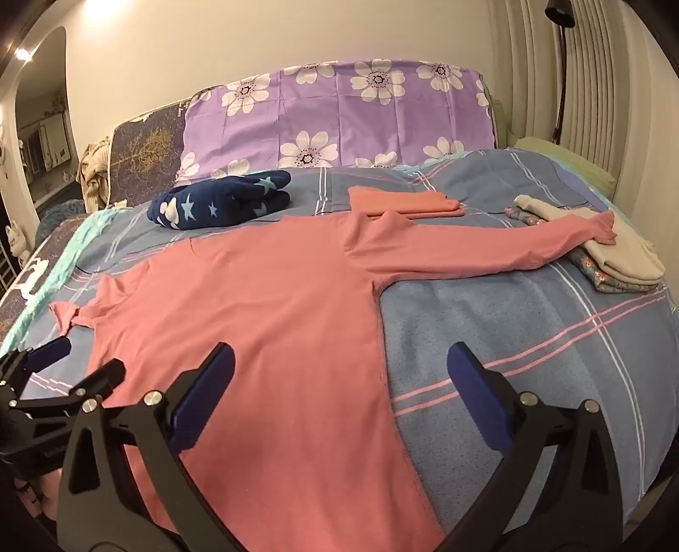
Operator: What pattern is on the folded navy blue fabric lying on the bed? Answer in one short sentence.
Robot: It has a pattern of light-coloured stars.
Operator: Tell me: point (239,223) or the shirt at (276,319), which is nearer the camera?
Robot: the shirt at (276,319)
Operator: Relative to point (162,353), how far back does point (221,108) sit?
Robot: 68.4 centimetres
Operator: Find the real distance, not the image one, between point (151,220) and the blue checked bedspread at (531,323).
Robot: 80.3 centimetres
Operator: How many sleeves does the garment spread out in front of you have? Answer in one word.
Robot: Two
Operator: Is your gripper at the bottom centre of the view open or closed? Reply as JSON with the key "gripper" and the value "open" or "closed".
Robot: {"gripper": "open"}
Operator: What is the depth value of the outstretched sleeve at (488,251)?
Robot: 28.8 centimetres
